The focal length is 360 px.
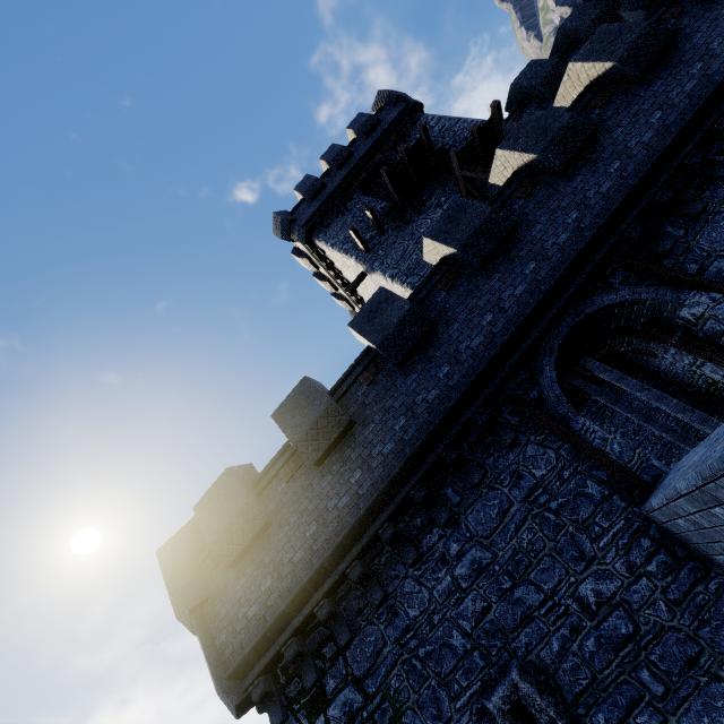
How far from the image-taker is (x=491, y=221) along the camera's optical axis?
28.0ft

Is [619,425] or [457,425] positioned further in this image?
[619,425]

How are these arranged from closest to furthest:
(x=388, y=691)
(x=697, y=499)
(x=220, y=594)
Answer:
(x=697, y=499) → (x=388, y=691) → (x=220, y=594)

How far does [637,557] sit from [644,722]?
2050 millimetres

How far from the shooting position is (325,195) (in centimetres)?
2138

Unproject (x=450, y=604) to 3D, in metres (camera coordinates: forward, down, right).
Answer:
(6.53, 4.38, 1.60)

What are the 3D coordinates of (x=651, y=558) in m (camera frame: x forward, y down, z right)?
(5.58, 3.02, 4.45)

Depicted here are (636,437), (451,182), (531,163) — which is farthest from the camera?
(636,437)

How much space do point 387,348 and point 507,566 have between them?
4820 mm

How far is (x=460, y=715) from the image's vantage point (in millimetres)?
5840

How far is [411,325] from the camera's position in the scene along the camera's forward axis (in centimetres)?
841

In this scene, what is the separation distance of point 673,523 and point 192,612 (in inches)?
368

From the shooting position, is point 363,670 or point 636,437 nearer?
point 363,670

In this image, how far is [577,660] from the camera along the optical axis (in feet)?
18.0

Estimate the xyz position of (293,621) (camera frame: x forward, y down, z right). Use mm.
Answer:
(7305, 5239, -1381)

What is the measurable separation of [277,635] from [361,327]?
6.81 metres

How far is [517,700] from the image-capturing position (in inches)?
216

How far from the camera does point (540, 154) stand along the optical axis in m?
8.62

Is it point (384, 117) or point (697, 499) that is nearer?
point (697, 499)

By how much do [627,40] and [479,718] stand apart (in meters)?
14.6

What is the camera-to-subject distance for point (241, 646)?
7504mm

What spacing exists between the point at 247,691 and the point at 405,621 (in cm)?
358

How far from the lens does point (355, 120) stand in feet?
73.2
